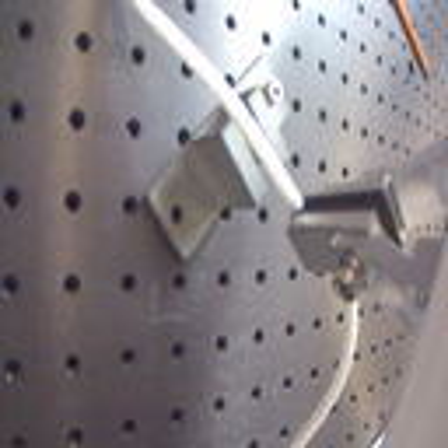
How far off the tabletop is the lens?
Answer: 144 millimeters.
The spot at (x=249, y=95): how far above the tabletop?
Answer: 25 millimeters.
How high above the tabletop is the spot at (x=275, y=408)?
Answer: 0 millimeters.
